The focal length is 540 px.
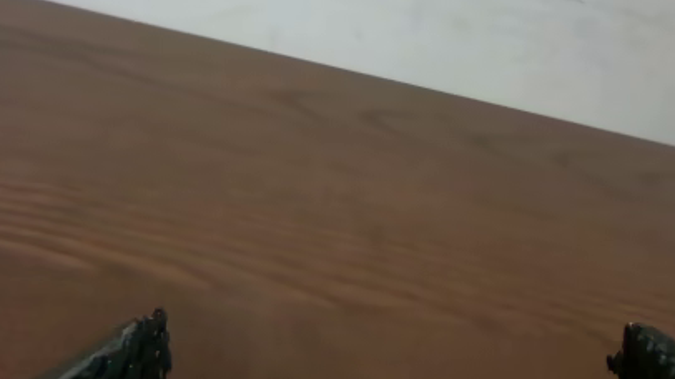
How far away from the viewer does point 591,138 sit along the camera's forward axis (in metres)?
0.615

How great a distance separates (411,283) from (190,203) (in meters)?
0.156

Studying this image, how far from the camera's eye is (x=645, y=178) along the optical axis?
55.9 centimetres

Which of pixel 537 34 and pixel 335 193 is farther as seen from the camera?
pixel 537 34

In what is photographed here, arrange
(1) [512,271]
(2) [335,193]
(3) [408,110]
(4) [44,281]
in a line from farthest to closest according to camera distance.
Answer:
(3) [408,110]
(2) [335,193]
(1) [512,271]
(4) [44,281]

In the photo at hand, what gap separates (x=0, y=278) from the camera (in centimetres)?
30.0

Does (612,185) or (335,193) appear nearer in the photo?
(335,193)

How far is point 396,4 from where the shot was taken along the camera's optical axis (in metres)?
0.573

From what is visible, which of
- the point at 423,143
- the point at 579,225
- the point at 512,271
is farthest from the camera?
the point at 423,143

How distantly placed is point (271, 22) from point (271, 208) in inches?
11.08

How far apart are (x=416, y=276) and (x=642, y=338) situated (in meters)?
0.281

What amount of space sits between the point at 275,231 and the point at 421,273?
0.102 meters

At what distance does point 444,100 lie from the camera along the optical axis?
0.604 meters

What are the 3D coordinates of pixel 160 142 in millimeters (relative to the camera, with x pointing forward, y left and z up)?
(424, 131, 36)

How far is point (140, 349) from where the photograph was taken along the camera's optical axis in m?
0.091

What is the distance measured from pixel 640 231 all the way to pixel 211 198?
1.222 ft

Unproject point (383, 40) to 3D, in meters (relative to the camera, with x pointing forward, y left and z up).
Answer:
(0.596, -0.052, 0.167)

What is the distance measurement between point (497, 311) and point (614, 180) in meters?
0.279

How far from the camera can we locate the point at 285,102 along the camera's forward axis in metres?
0.519

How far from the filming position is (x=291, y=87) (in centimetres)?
54.6

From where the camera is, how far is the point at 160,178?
1.278ft

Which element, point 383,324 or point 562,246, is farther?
point 562,246

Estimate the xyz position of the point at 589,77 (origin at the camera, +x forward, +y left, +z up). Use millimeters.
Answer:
(610, -302, 134)
